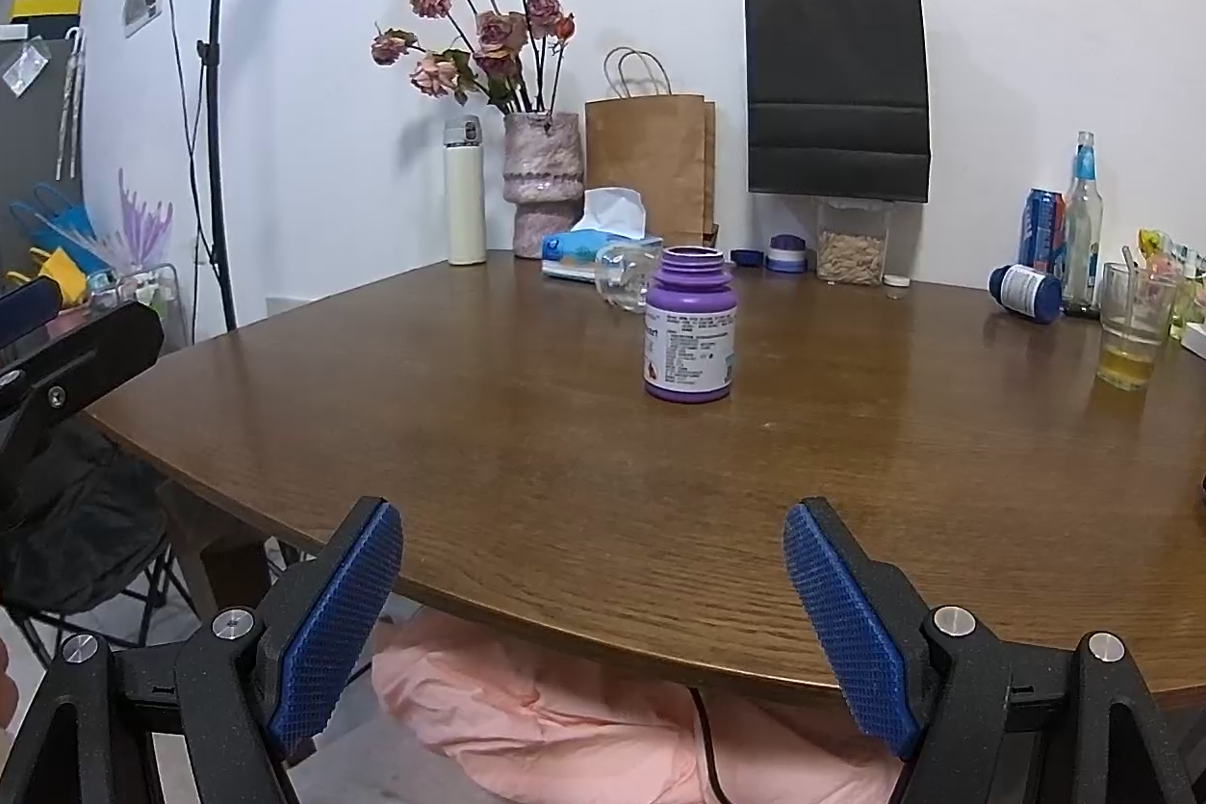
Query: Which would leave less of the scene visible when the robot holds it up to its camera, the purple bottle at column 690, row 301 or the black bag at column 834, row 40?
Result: the black bag
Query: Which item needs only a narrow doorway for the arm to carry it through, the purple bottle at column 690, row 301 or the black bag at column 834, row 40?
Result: the purple bottle
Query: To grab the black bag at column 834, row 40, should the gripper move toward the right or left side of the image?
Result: right
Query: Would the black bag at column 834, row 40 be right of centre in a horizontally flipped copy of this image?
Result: no
